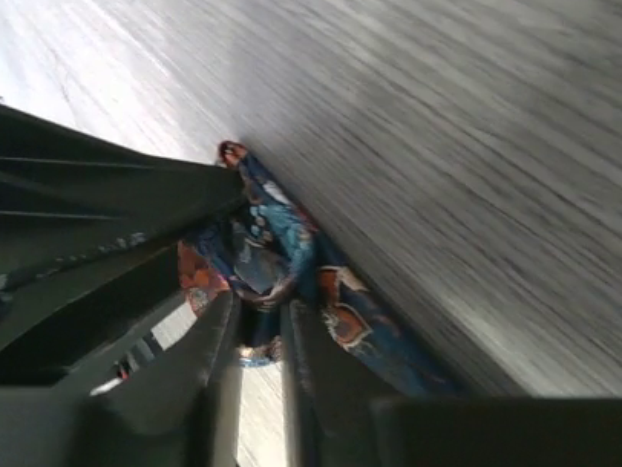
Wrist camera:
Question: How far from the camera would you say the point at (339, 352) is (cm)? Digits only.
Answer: 10.1

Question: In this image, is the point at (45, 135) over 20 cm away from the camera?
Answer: no

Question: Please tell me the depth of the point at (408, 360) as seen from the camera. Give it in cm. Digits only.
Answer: 14.1

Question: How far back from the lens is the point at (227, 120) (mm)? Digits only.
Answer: 181

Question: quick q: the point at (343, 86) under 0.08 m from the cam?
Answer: no

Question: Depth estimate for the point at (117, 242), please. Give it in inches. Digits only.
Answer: 5.5

